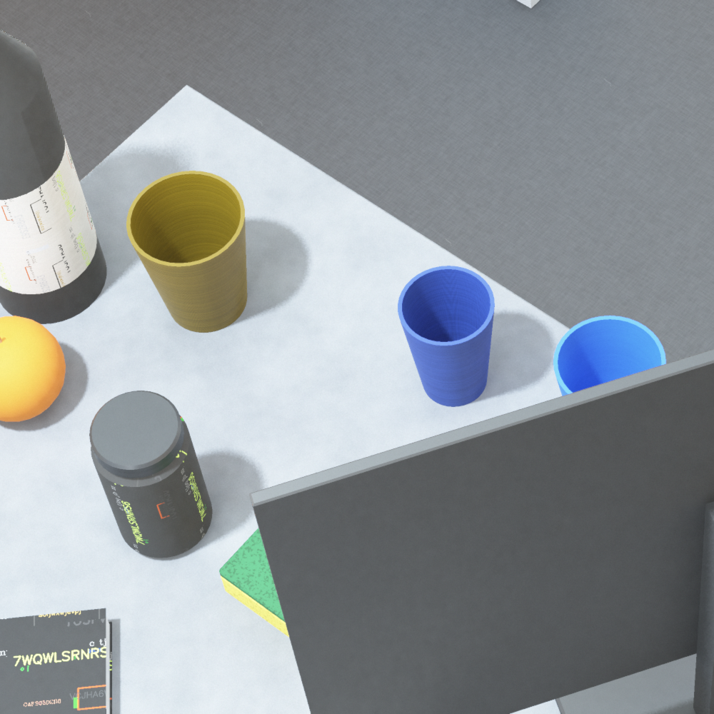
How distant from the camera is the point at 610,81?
9.816 feet

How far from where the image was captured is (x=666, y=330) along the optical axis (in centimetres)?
276.0

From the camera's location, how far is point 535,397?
1614mm

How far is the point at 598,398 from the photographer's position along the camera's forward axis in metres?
1.11

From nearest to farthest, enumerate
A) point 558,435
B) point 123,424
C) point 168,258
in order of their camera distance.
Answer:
point 558,435 → point 123,424 → point 168,258

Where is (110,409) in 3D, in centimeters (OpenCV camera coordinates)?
(-16.7, 3.5, 149.4)

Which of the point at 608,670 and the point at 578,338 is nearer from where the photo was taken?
the point at 608,670

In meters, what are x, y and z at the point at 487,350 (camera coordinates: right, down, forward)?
(0.093, -0.005, 1.572)

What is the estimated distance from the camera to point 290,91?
3039 millimetres

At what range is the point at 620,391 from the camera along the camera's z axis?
3.652 feet

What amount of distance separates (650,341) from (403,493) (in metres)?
0.45

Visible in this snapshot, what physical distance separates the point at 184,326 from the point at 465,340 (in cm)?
25.2

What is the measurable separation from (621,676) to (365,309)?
403 mm

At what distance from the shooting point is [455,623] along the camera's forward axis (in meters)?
1.26

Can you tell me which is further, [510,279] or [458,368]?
[510,279]

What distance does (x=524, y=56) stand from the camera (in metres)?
3.03

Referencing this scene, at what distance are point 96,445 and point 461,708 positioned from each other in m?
0.31
